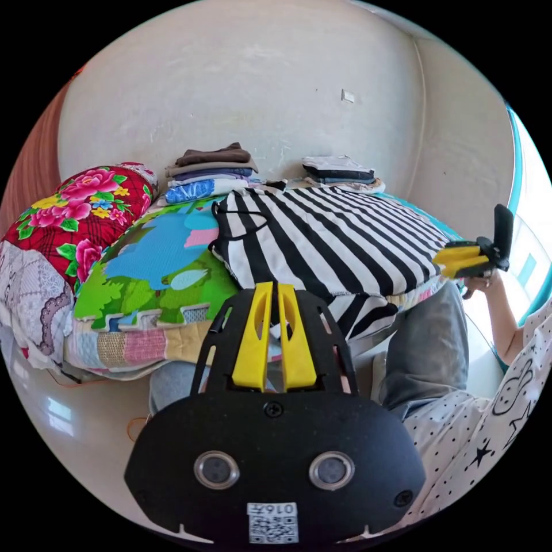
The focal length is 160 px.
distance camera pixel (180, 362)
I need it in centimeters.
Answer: 21.4 centimeters
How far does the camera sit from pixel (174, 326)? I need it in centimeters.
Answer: 21.0 centimeters
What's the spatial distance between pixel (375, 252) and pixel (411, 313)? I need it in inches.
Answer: 12.5 inches
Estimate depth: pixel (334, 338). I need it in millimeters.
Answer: 76 millimeters
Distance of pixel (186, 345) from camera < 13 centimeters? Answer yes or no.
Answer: No
